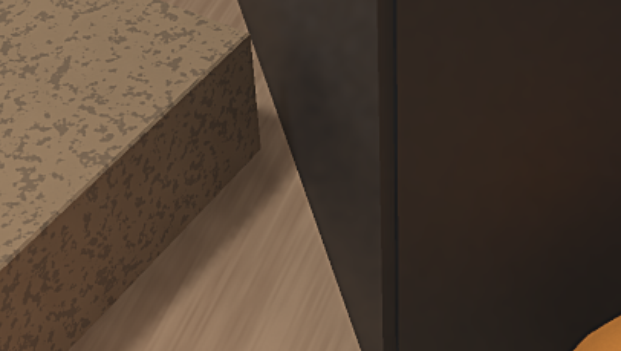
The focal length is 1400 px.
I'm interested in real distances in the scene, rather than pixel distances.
distance the spot at x=497, y=350 to the spot at x=245, y=187: 4.5 inches
the spot at x=5, y=169 → the spot at x=465, y=275 length: 5.2 inches
distance camera to the spot at x=589, y=95: 12.6 inches
